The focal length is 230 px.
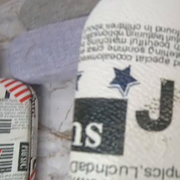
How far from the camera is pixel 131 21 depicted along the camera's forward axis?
0.074m

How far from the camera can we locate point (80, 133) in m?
0.069

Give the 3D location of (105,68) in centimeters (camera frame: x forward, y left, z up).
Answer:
(7.2, -0.5, 0.6)

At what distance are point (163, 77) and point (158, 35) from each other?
0.045 ft

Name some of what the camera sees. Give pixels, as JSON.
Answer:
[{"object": "newspaper-print glasses case", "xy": [155, 79]}]

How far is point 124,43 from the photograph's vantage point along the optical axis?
0.072 meters

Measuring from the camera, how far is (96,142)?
0.066 m

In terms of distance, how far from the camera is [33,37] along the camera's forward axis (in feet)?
0.981

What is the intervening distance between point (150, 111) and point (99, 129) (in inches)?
0.60

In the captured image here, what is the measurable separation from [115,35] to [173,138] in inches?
1.39

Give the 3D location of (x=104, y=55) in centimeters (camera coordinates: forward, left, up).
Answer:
(7.3, -0.5, 1.0)

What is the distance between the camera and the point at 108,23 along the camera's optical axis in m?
0.077

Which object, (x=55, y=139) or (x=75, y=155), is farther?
(x=55, y=139)

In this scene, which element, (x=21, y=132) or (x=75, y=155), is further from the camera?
(x=21, y=132)

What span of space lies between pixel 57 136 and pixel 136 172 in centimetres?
22.2

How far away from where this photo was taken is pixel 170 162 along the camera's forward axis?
0.059 metres

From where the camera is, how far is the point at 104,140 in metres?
0.065
